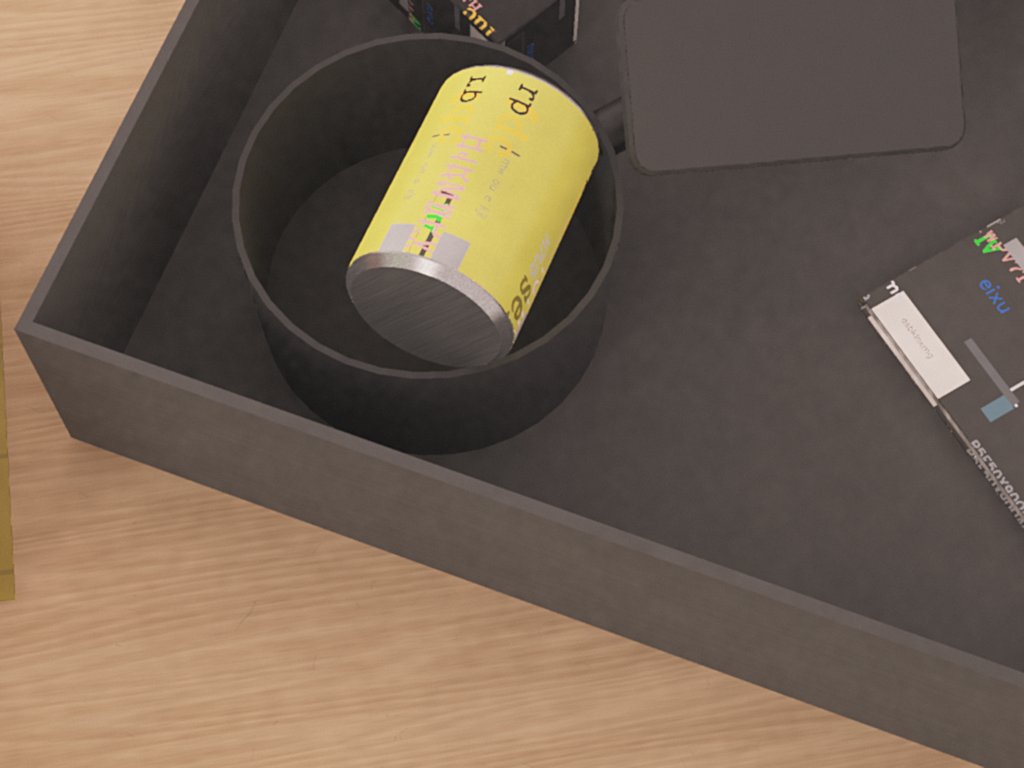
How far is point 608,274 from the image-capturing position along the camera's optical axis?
852mm

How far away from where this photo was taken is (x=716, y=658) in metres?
0.862

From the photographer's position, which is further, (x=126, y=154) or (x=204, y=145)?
(x=204, y=145)

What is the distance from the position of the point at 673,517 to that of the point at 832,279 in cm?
14.5

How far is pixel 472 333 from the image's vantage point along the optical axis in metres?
0.803

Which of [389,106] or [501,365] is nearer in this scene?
[501,365]

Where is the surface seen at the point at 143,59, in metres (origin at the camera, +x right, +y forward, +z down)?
(-0.186, 1.001, -0.164)

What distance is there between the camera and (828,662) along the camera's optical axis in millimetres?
812

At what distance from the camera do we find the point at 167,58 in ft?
2.824

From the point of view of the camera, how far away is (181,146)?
0.915 meters

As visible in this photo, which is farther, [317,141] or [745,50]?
[317,141]

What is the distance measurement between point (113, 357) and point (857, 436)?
344mm

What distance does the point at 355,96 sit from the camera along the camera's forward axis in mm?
920

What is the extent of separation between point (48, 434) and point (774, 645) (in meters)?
0.350

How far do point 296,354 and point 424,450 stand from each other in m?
0.085

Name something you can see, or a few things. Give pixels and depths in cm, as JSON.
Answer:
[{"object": "can", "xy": [474, 216], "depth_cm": 78.9}]

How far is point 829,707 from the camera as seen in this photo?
0.866 m

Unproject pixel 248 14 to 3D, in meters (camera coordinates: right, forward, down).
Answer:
(-0.126, 0.944, -0.176)
